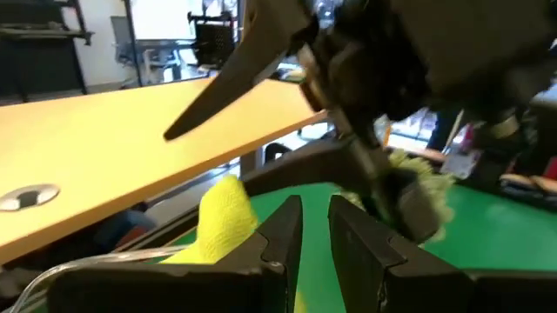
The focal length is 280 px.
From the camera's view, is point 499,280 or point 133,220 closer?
point 499,280

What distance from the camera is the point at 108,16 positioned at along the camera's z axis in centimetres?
338.5

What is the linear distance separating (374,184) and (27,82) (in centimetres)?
359.3

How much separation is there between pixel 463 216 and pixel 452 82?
1.641 ft

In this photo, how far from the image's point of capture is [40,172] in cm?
52.2

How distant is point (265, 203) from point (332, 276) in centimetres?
18.4

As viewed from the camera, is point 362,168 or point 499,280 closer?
point 499,280

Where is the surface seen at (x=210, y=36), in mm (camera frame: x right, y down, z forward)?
(-589, -1023, 2326)

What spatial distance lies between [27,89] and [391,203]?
360.6 cm

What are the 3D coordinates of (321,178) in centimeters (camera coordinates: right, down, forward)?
(2.1, 1.0, 14.9)

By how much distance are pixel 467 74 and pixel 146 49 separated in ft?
13.27

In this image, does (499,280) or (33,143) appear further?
(33,143)

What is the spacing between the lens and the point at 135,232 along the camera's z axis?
920mm

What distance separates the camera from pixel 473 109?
101mm

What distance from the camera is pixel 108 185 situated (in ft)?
1.61

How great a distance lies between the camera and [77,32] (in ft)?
8.80

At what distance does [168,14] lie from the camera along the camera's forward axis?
3533 millimetres

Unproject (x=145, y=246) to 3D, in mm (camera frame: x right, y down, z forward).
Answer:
(-186, 120, 384)

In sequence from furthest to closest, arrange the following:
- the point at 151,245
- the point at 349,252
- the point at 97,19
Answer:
the point at 97,19
the point at 151,245
the point at 349,252

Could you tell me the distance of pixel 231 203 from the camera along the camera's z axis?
0.14m

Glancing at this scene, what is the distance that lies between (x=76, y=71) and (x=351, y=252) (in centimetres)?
369.2

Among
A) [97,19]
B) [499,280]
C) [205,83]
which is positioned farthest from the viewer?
[97,19]

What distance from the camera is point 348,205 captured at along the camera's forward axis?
0.09 m
